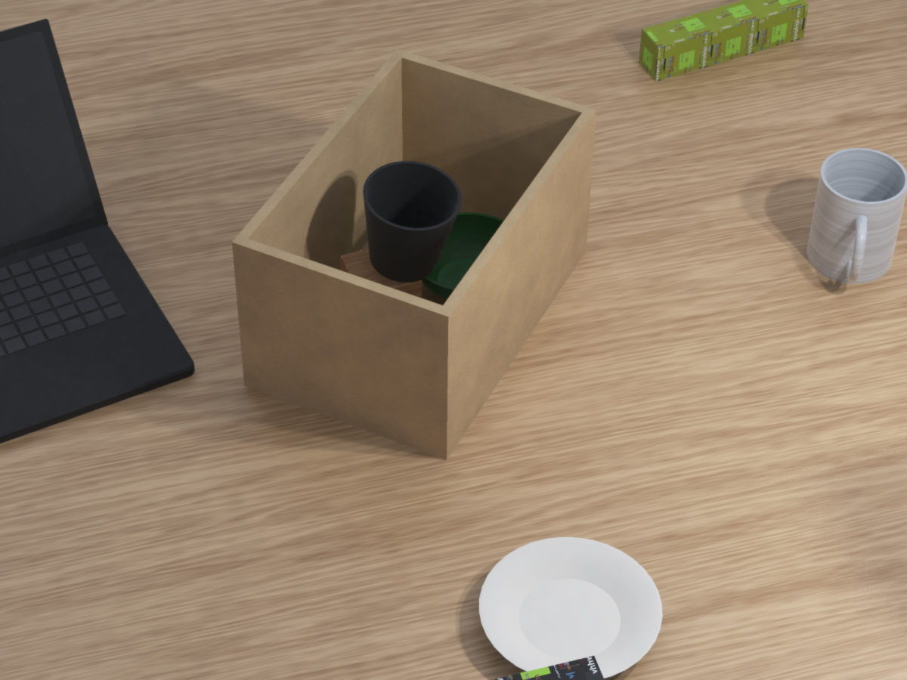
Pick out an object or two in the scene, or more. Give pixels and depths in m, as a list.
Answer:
- box [719,35]: 2.151 m
- mug [856,226]: 1.867 m

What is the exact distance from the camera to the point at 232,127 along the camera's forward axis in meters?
2.093

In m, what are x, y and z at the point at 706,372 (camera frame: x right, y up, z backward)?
(0.226, -0.029, -1.848)

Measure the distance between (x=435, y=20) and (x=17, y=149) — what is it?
521mm

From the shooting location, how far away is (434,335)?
167.3 centimetres

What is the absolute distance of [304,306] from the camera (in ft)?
5.654

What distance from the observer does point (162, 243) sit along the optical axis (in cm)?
196.5

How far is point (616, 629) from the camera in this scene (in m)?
1.637

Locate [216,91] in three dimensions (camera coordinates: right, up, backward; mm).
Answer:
(-245, 257, -2135)

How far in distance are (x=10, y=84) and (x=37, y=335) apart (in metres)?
0.241

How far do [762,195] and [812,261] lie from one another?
4.21 inches

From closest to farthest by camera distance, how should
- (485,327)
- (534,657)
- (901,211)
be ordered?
1. (534,657)
2. (485,327)
3. (901,211)

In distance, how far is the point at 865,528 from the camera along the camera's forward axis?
5.641 feet

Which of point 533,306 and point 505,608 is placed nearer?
point 505,608

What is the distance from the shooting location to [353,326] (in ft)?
5.614

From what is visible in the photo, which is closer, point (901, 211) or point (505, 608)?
point (505, 608)

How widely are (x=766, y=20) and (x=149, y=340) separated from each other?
2.481 ft

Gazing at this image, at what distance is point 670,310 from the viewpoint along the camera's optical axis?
1906mm
